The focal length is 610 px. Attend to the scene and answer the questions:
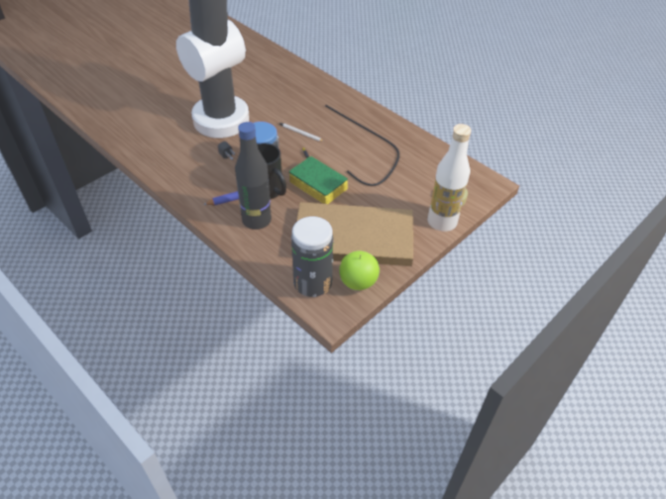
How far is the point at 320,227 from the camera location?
1.034 metres

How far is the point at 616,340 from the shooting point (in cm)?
211.9

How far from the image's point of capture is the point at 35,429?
6.152ft

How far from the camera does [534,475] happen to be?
70.96 inches

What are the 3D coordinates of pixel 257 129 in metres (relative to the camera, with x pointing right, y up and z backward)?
(-0.158, 0.252, -1.285)

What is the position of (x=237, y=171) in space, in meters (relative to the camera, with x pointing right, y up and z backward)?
(-0.175, 0.143, -1.127)

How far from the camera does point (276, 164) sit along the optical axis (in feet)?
4.014

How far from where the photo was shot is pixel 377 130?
4.731 ft

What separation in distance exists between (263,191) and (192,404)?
1027 millimetres

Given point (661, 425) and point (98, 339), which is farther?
point (98, 339)

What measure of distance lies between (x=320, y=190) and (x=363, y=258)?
228 mm

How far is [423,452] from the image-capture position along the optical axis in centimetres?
184.3

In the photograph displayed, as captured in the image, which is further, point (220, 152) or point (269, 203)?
point (220, 152)

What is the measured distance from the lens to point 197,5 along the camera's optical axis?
1.189 meters

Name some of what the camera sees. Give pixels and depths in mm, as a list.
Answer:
- jar (312,256): 1026 mm
- bottle (252,180): 1126 mm

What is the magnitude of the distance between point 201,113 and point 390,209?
51.1cm

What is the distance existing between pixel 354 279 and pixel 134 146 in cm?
63.8

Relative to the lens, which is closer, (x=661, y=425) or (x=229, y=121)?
(x=229, y=121)
